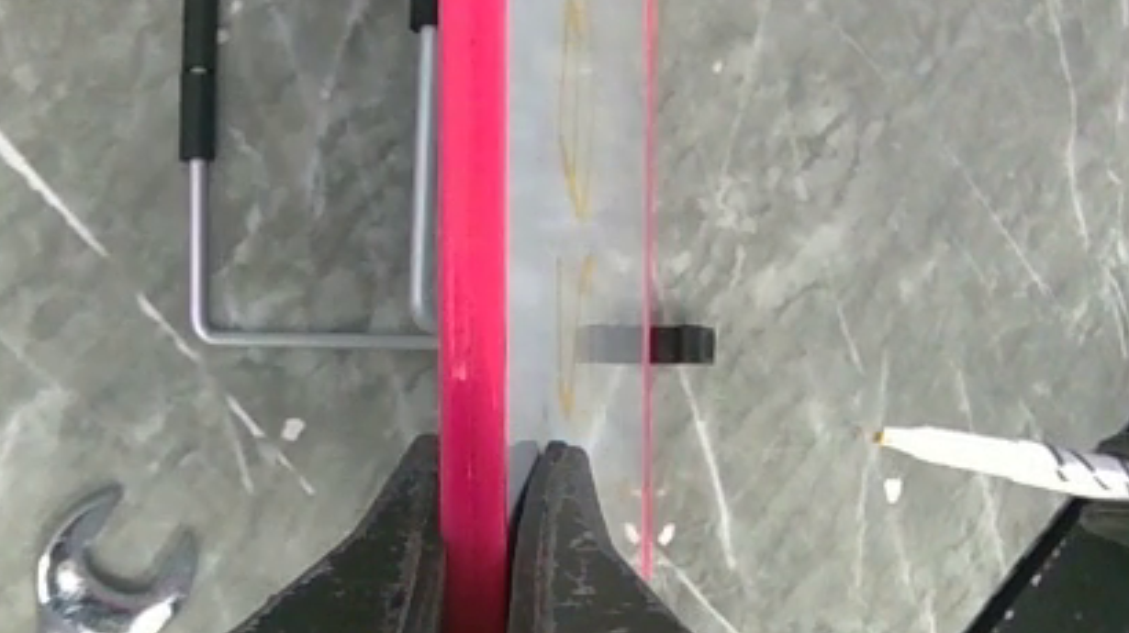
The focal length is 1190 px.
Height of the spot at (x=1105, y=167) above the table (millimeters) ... 0
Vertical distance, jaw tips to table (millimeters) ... 230
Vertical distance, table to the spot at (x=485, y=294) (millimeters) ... 268
